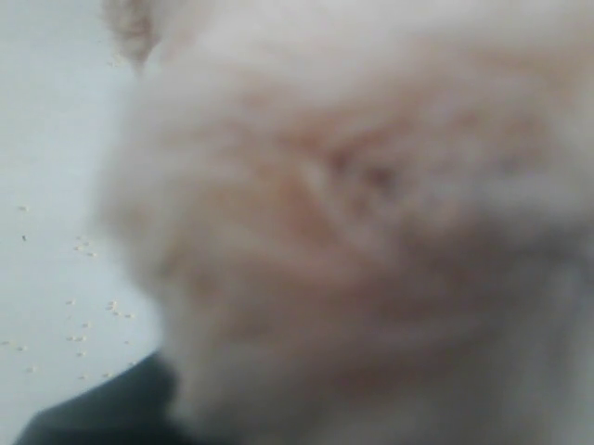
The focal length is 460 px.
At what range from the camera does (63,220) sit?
214 mm

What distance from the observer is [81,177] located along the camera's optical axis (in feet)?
0.725

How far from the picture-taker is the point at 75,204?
0.715 feet

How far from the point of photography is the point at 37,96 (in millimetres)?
212

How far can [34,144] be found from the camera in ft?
0.685

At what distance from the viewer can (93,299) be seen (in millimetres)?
218

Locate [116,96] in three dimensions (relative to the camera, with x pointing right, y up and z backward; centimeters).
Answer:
(-9.2, 5.4, -23.6)

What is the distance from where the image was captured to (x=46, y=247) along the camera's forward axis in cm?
20.7

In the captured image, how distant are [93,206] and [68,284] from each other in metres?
0.038

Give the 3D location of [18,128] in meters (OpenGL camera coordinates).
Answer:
(-0.123, 0.033, -0.205)

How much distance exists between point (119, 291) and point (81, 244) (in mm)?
30

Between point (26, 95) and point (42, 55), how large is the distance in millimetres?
22

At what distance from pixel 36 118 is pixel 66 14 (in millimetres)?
55

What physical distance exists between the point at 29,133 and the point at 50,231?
1.78 inches

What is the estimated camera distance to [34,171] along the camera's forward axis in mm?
207

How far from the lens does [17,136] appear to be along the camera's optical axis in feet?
0.670

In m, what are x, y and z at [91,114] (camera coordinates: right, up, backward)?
(-0.101, 0.043, -0.228)

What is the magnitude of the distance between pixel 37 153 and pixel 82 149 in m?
0.020
